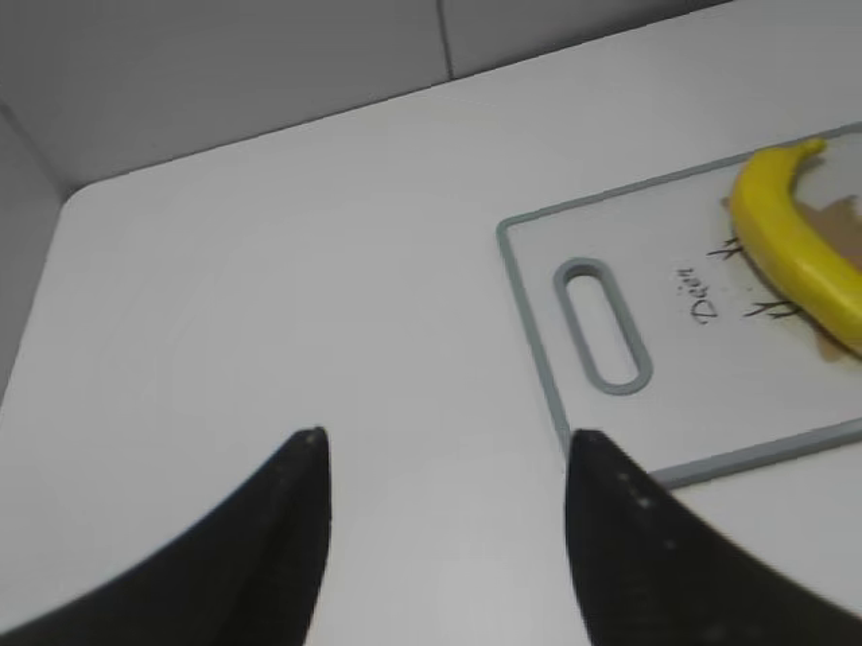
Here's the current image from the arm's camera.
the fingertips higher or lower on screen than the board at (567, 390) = lower
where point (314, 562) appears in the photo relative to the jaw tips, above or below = below
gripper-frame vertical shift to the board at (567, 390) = down: 12.2 cm
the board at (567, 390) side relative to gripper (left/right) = right
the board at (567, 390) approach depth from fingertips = 26.2 cm
